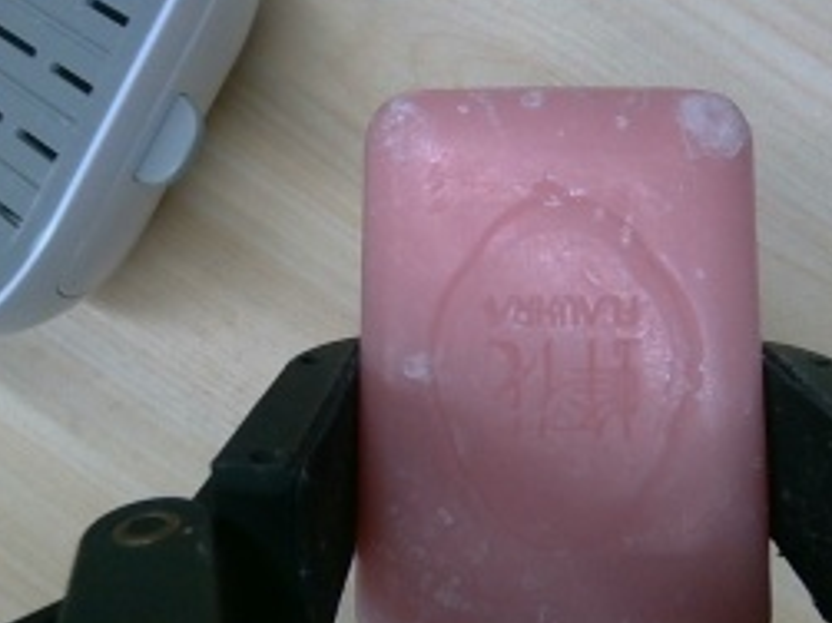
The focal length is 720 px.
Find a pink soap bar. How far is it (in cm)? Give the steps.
Position in the image: (561, 422)
Edges: (362, 382), (760, 382)
Apparent size = 760 − 362 = 398 px
Physical size ≈ 4.9 cm
Distance from the camera = focal length × physical size ÷ apparent size = 720 × 4.9 ÷ 398 = 8.9 cm
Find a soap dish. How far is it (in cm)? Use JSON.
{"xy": [21, 74], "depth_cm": 16.1}
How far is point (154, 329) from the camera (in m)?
0.20
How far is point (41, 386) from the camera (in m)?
0.20
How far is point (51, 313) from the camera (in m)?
0.15
